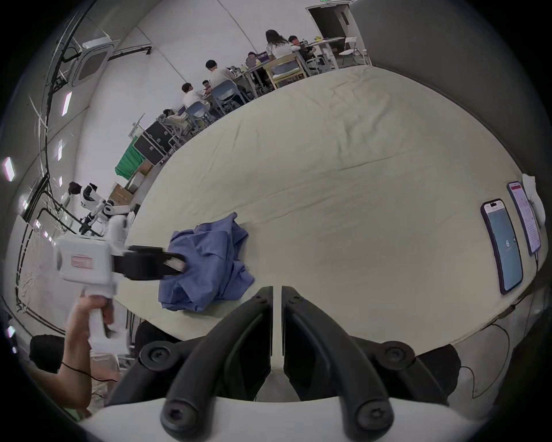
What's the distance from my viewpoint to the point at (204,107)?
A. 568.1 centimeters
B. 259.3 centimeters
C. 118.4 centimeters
B.
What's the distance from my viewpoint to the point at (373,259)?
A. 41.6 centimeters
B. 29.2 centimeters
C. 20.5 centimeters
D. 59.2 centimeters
C.
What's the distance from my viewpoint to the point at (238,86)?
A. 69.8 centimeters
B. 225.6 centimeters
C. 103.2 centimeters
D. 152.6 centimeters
B.
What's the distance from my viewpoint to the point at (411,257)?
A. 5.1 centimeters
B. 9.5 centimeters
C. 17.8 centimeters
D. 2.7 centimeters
C.
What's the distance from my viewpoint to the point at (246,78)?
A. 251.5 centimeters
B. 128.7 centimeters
A.
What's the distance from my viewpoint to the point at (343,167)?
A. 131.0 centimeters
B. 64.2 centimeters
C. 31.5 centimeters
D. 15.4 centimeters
C.
